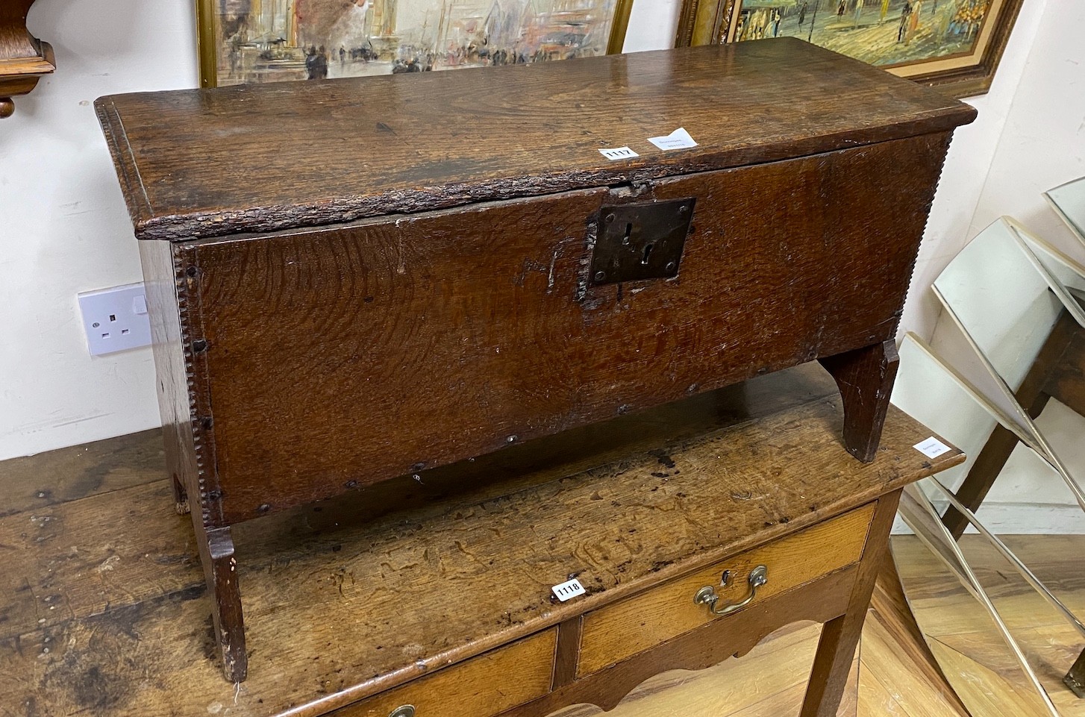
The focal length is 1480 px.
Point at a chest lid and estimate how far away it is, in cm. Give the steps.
Pixel: (492, 136)
Opposite edges: (114, 162), (973, 110)
Size in the image = √((973 - 114)² + (162 - 110)²) = 861 px
Physical size ≈ 84.9 cm
Depth = focal length × physical size / size in the image = 1480 × 84.9 / 861 = 145.9 cm
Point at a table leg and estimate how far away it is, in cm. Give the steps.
Pixel: (850, 621)
Opposite edges: (813, 716), (895, 490)
Size in the image = √((895 - 813)² + (716 - 490)²) = 240 px
Physical size ≈ 31.6 cm
Depth = focal length × physical size / size in the image = 1480 × 31.6 / 240 = 194.9 cm
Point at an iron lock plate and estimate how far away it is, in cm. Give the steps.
Pixel: (640, 241)
Opposite edges: (589, 276), (695, 201)
Size in the image = √((695 - 589)² + (276 - 201)²) = 130 px
Physical size ≈ 12.8 cm
Depth = focal length × physical size / size in the image = 1480 × 12.8 / 130 = 145.7 cm
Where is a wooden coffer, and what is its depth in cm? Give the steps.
Pixel: (506, 260)
Opposite edges: (154, 325), (936, 176)
Size in the image = √((936 - 154)² + (325 - 176)²) = 796 px
Physical size ≈ 77.4 cm
Depth = focal length × physical size / size in the image = 1480 × 77.4 / 796 = 143.9 cm
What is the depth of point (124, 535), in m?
1.586
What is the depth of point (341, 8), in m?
1.635
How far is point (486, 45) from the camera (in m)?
1.770
